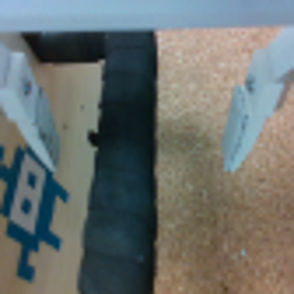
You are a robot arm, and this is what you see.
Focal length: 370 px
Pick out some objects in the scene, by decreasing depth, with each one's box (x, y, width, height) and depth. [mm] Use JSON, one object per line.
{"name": "wooden board", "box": [0, 56, 102, 238], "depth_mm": 280}
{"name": "black padded barrier", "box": [80, 32, 78, 262], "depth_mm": 143}

